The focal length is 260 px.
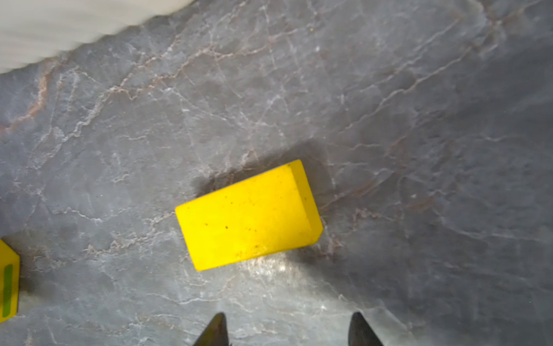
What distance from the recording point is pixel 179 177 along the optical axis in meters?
0.135

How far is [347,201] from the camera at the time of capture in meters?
0.105

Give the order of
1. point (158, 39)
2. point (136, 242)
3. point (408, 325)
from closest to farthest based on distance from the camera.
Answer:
point (408, 325), point (158, 39), point (136, 242)

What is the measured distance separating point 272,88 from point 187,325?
0.129 meters

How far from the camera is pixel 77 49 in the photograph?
0.151m

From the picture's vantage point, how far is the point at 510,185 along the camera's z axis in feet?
0.275

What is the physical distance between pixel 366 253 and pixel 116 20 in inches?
5.40

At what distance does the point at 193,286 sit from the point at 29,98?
15.3cm

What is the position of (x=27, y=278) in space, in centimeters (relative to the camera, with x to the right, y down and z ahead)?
(-19.2, 7.6, 20.6)

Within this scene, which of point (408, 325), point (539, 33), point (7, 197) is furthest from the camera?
point (7, 197)

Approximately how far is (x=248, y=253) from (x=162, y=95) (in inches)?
3.29

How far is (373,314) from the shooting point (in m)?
0.107

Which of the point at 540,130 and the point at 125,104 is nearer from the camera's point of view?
the point at 540,130

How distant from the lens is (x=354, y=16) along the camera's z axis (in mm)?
96

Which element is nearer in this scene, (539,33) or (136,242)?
(539,33)

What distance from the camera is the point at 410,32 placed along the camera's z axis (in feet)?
0.294

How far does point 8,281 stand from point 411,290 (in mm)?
279

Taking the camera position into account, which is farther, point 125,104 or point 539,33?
point 125,104

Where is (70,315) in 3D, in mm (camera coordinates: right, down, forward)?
(-149, 96, 192)

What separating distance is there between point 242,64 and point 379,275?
0.100 metres

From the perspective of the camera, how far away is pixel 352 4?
0.313 ft

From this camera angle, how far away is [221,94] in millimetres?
120

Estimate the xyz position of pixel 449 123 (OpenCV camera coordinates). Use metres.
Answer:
(0.059, -0.015, 0.088)
